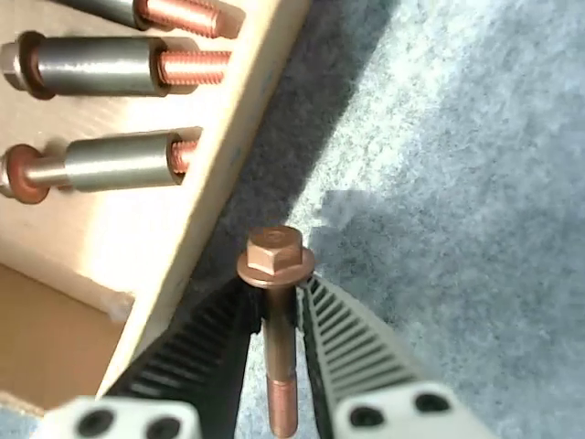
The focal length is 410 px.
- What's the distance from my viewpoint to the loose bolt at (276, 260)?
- 10.5 centimetres
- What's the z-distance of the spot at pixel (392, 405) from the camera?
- 7.1 centimetres
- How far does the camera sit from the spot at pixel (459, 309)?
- 15.2 centimetres
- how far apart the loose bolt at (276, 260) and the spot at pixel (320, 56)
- 6.9 centimetres
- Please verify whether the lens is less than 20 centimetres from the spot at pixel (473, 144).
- Yes
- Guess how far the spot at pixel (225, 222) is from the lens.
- 15.2 centimetres
